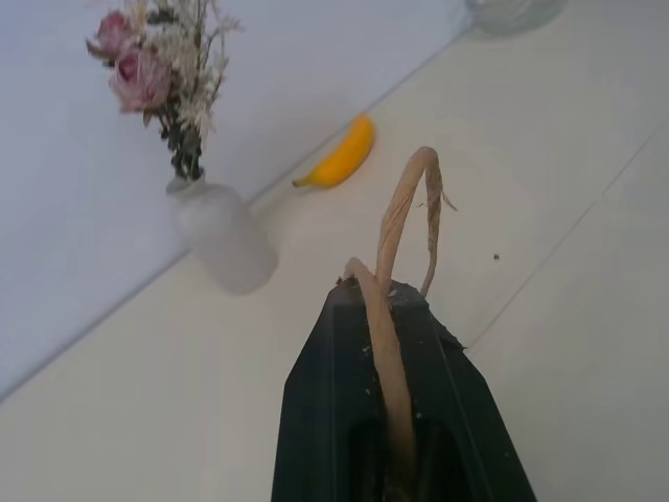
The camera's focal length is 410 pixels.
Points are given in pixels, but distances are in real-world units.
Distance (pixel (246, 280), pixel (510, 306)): 11 inches
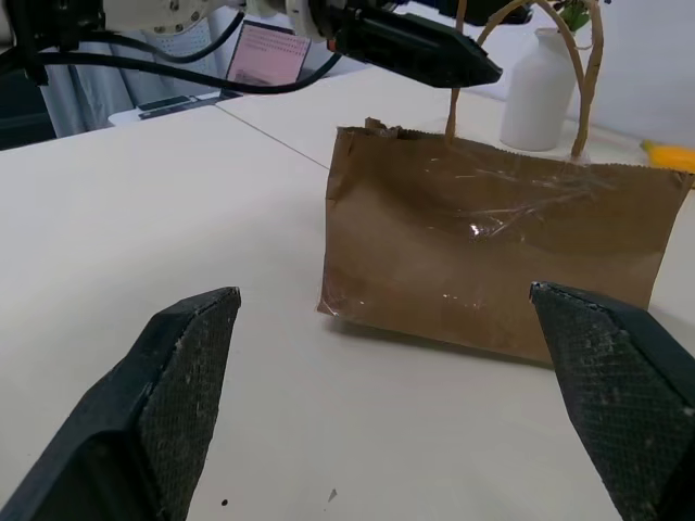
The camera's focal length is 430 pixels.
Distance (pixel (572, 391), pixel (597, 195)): 8 inches
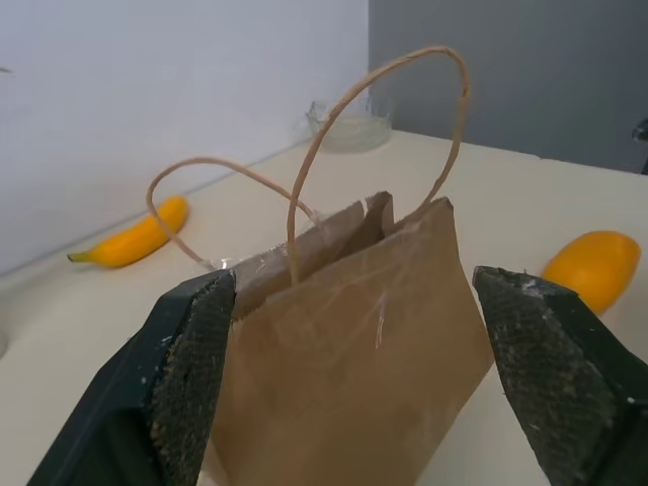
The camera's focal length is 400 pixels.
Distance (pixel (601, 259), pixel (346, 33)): 27 inches
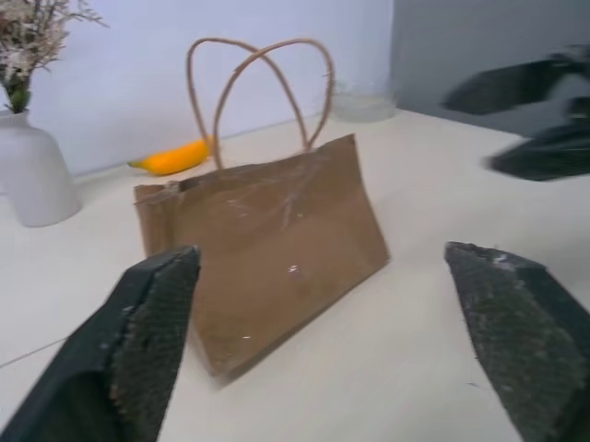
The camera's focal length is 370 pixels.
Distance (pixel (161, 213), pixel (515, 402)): 8 inches
